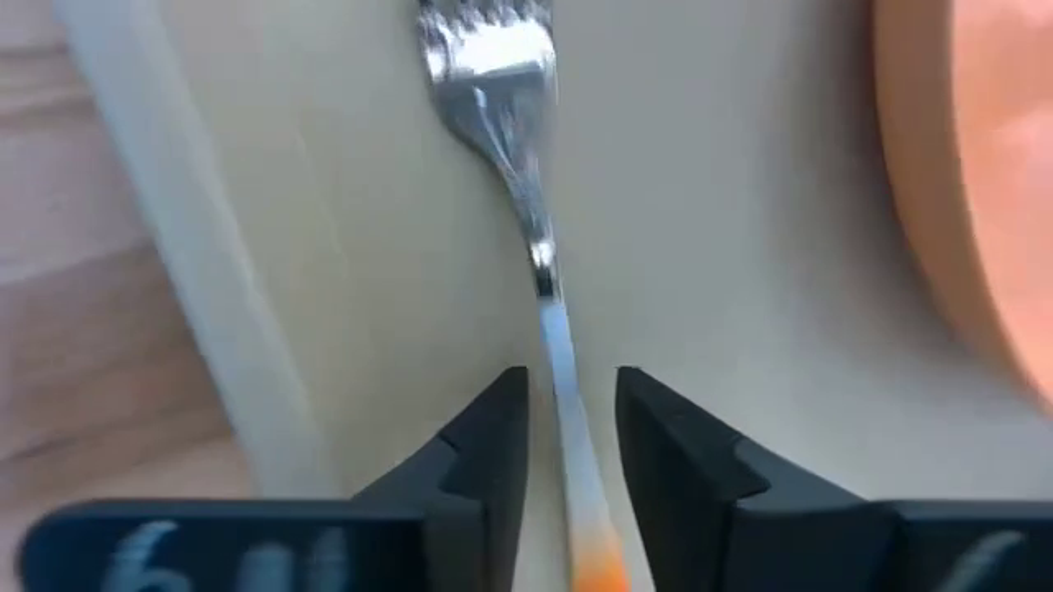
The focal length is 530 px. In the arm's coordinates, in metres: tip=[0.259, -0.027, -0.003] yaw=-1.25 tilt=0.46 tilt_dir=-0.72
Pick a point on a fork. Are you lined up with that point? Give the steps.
Fork: at (489, 74)
Where the gripper would land: (577, 392)
Offset right in the image ~ -0.019 m
Offset up in the image ~ 0.060 m
Image right, in the arm's axes = (cos(yaw), sin(yaw)) = (cos(-1.25), sin(-1.25)) = (0.315, -0.949)
Image up, in the arm's axes = (-sin(yaw), cos(yaw)) = (0.949, 0.315)
Move = offset right * image right + offset up * image up = -0.019 * (0.315, -0.949) + 0.060 * (0.949, 0.315) = (0.051, 0.037) m
Goal = tip + move = (0.259, -0.027) + (0.051, 0.037) = (0.310, 0.010) m
Distance to move = sqrt(0.051**2 + 0.037**2) = 0.063 m
Lined up (within 0.02 m)? 0.063 >= 0.02, so no
